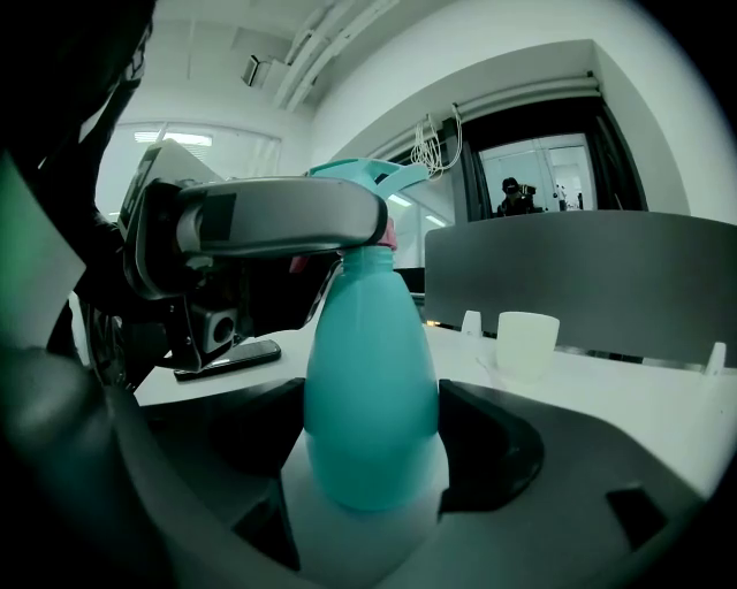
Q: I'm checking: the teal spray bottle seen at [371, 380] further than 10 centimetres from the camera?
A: nope
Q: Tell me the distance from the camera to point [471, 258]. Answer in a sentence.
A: The camera is separated from point [471, 258] by 34.1 centimetres.
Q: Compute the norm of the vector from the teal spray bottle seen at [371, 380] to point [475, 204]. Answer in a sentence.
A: Measured point to point, the teal spray bottle seen at [371, 380] and point [475, 204] are 89.8 centimetres apart.
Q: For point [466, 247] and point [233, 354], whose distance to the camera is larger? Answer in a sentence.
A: Between point [466, 247] and point [233, 354], the more distant from the lens is point [466, 247].
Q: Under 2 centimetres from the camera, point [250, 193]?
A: nope
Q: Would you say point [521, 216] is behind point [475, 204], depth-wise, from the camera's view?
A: nope
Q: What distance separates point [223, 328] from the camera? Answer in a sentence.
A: The image puts point [223, 328] at a depth of 9.3 centimetres.
